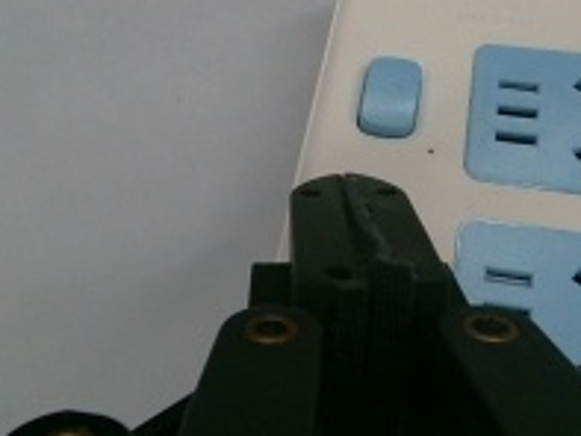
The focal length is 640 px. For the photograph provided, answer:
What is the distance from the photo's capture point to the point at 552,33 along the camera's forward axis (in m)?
0.135

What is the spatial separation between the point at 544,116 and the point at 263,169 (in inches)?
2.65

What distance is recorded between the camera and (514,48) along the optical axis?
13.4cm

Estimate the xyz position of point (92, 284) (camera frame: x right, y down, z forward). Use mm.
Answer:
(-46, 16, 150)

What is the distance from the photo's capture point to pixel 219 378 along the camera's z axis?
0.065 metres

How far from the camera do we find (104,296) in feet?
0.487

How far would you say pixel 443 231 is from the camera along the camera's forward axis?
0.380 ft

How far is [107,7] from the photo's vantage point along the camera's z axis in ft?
0.640

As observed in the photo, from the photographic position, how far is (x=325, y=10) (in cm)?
18.5

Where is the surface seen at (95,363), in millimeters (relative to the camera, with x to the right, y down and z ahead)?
(-43, 32, 141)

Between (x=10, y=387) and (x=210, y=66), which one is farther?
(x=210, y=66)

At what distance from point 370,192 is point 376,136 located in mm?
31

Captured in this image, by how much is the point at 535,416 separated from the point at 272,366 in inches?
1.03

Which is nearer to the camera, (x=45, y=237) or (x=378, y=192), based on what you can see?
(x=378, y=192)

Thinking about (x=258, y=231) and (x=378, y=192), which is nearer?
(x=378, y=192)

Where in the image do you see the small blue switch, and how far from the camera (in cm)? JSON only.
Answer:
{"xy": [387, 95], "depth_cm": 12.9}

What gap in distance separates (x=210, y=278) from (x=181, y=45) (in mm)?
74

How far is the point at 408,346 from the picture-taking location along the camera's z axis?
0.258 feet
